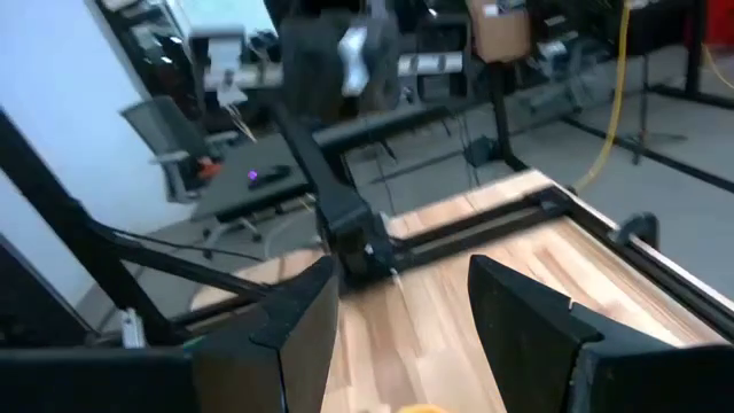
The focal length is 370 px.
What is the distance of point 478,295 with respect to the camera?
0.318 feet

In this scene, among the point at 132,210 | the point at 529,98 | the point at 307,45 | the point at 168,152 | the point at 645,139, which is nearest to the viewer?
the point at 307,45

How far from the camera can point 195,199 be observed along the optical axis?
2.685 meters

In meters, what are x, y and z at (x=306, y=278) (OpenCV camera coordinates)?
(-0.016, 0.017, 0.086)

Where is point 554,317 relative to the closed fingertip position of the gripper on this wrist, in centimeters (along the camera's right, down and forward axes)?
(2.2, 0.2, -4.2)

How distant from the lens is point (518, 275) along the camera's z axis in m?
0.089

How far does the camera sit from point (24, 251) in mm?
2260

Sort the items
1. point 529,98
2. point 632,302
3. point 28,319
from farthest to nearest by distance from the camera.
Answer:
point 529,98
point 28,319
point 632,302

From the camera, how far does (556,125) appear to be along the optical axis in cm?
299.5

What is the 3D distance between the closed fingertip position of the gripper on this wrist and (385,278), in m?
0.539

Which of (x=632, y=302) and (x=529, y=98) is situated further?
(x=529, y=98)

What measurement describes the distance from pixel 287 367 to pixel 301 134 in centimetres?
56.7

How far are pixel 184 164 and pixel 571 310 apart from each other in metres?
2.931

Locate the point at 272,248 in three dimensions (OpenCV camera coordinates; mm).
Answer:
(-723, 300, 2637)

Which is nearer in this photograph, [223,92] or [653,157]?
[223,92]

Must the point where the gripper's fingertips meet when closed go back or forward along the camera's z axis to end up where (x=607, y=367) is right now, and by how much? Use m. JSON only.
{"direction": "back", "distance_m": 0.057}

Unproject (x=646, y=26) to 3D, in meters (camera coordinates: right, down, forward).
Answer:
(1.618, -1.066, 2.181)

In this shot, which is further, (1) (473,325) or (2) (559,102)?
(2) (559,102)

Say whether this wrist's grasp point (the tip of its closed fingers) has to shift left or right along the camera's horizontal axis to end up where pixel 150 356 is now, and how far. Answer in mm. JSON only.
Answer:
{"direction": "left", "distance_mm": 31}

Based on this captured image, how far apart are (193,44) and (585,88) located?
3.682 meters

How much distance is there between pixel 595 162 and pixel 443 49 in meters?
2.491

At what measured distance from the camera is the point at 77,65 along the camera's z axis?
279.3 centimetres

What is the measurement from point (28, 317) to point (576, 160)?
343.9cm

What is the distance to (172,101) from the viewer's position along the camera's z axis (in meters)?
2.788

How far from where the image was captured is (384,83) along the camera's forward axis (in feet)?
0.814

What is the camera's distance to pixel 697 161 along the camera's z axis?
2.043 m

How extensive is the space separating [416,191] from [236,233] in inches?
59.67
